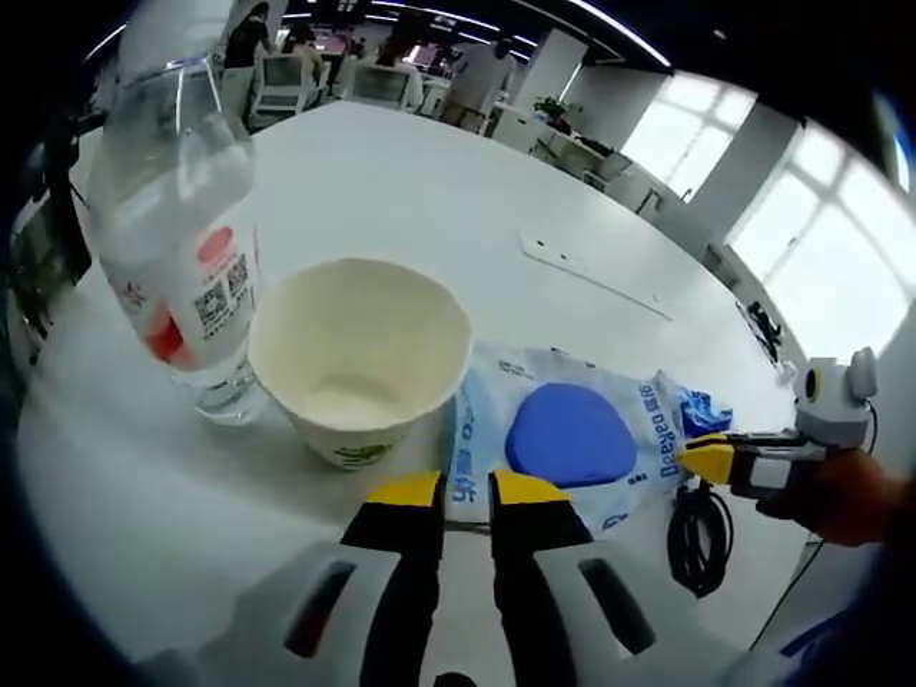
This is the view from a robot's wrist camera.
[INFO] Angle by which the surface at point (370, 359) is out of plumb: 1 degree
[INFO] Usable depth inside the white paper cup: 0.081 m
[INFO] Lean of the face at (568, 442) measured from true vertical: 88 degrees
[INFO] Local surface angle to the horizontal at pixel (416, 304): 60 degrees
